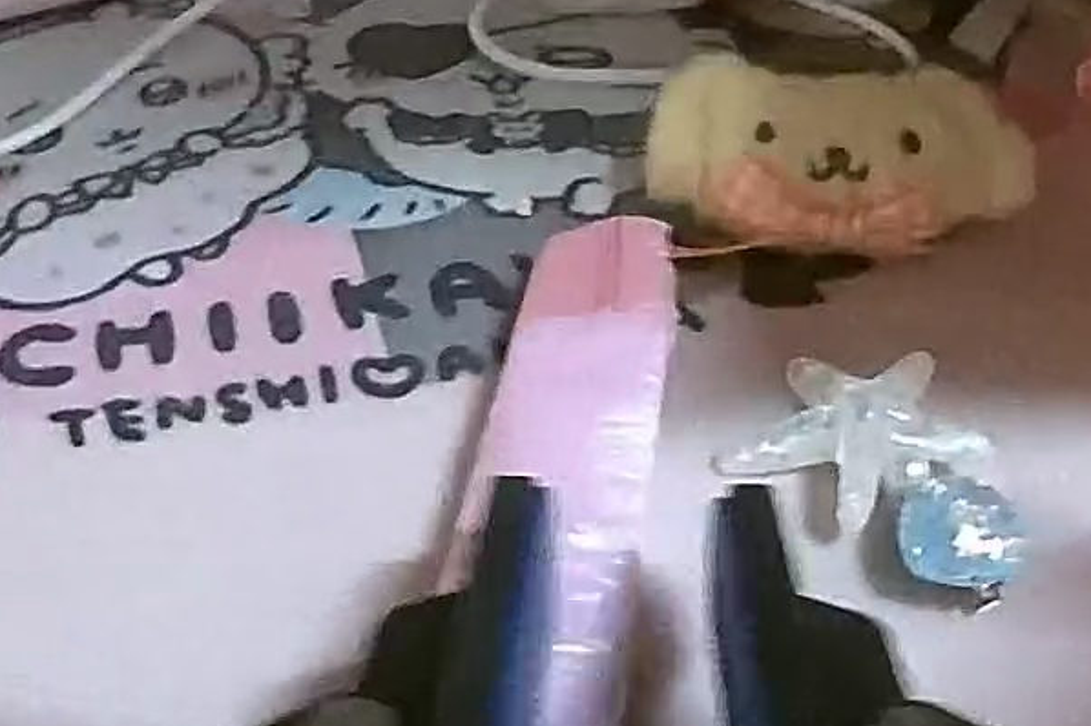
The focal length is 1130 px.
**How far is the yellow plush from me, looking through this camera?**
19.1 cm.

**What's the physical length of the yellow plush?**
7.0 cm.

